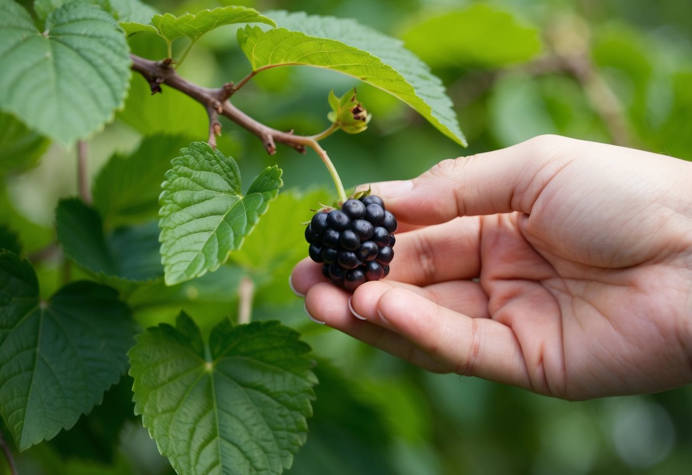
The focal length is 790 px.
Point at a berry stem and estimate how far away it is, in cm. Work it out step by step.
Pixel: (328, 168)
Edges: (311, 139), (346, 199)
Span in pixels = √((346 - 311)² + (199 - 139)²) = 69 px
Actual span ≈ 2.3 cm
Depth = focal length · actual span / span in pixels = 790 · 2.3 / 69 = 26.3 cm
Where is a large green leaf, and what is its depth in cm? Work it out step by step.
Pixel: (354, 61)
Edges: (246, 28), (452, 104)
Span in pixels = √((452 - 246)² + (104 - 28)²) = 220 px
Actual span ≈ 7.0 cm
Depth = focal length · actual span / span in pixels = 790 · 7.0 / 220 = 25.1 cm
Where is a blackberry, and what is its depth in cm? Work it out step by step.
Pixel: (353, 241)
Edges: (322, 272), (386, 210)
Span in pixels = √((386 - 322)² + (272 - 210)²) = 89 px
Actual span ≈ 2.9 cm
Depth = focal length · actual span / span in pixels = 790 · 2.9 / 89 = 25.7 cm
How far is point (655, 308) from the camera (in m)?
0.260
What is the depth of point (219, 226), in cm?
23.1
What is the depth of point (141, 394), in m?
0.247
